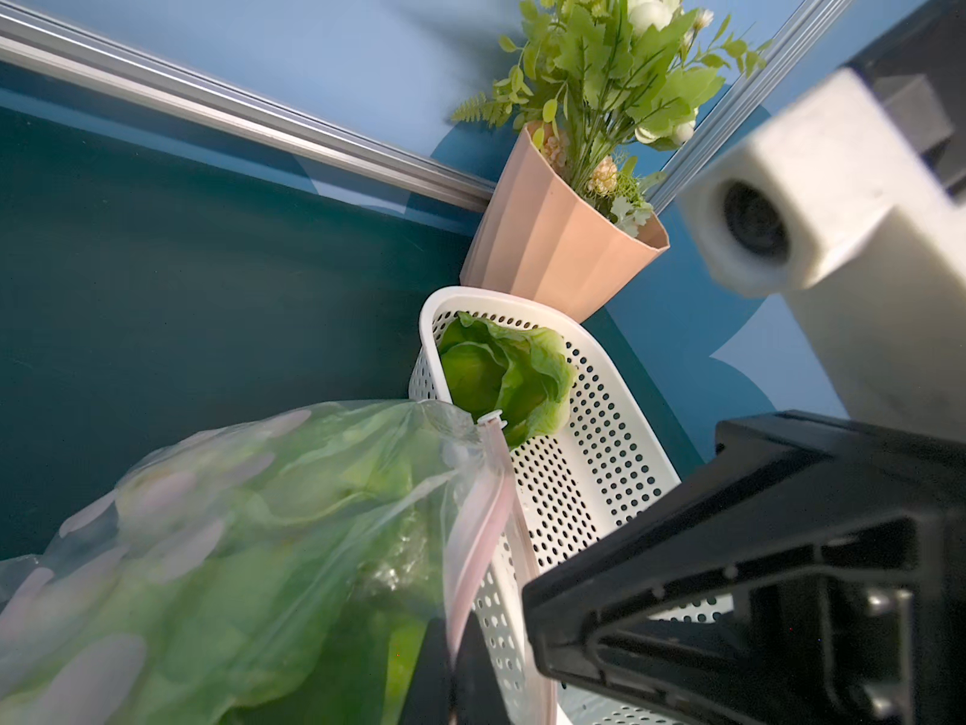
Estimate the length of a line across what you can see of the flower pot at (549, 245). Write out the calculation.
Real span ~ 16.6 cm
Opposite edges: (488, 205), (639, 271)
Apparent span = sqrt((639 - 488)**2 + (271 - 205)**2) = 165 px
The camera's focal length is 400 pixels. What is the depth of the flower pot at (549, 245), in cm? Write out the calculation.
Distance = focal length * real span / apparent span = 400 * 16.6 / 165 = 40.2 cm
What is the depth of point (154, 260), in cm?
32.2
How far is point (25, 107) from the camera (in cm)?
33.7
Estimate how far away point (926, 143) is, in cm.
6.1
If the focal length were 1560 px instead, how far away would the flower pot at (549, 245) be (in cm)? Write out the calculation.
Distance = focal length * real span / apparent span = 1560 * 16.6 / 165 = 156.9 cm
